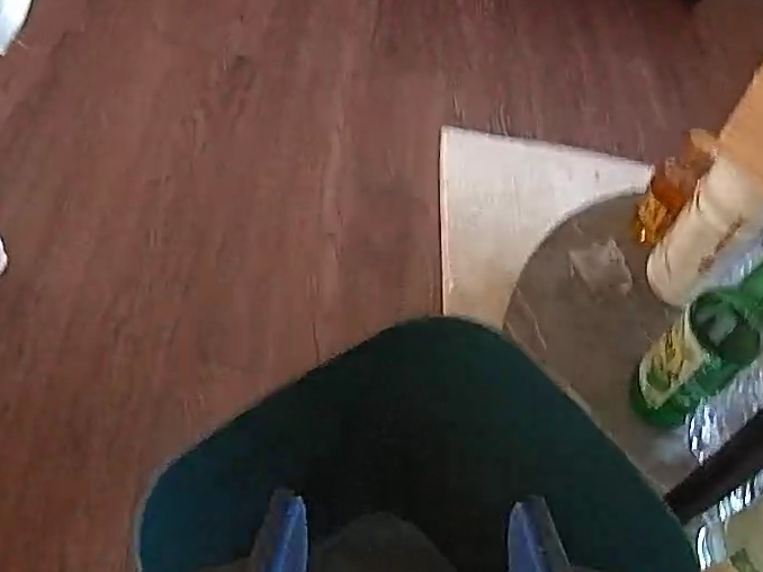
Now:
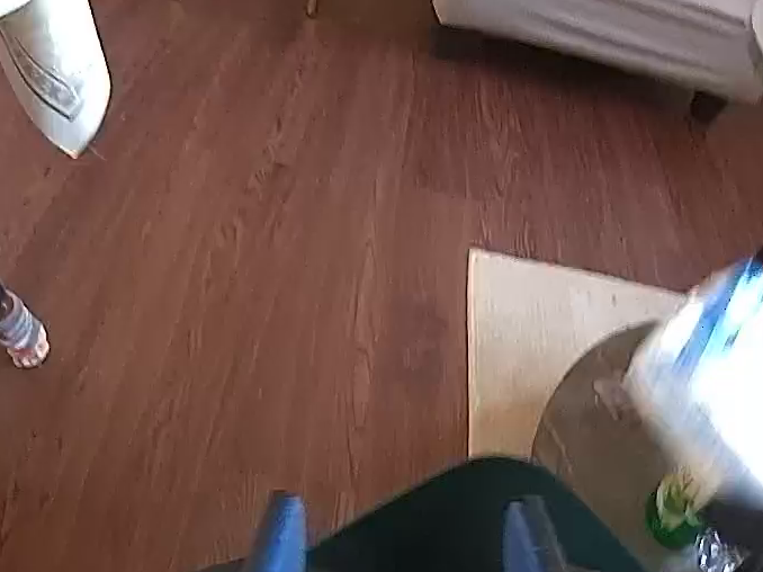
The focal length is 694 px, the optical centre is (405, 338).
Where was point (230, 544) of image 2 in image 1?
[192, 443]
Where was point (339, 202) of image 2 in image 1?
[303, 89]
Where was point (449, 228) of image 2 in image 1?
[420, 110]
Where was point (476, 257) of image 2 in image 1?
[449, 137]
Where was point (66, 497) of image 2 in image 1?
[27, 407]
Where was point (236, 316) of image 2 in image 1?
[197, 210]
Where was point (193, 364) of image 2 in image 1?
[152, 261]
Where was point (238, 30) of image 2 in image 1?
out of view
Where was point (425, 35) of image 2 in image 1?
out of view
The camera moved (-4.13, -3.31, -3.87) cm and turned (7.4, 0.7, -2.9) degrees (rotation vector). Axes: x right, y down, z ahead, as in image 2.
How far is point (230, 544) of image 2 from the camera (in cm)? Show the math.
Same point in image 1: (192, 443)
Lens distortion: too large to triangulate
Estimated depth ≈ 62.7 cm
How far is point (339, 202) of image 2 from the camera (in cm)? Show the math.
Same point in image 1: (303, 89)
Lens distortion: too large to triangulate
Estimated depth ≈ 94.7 cm
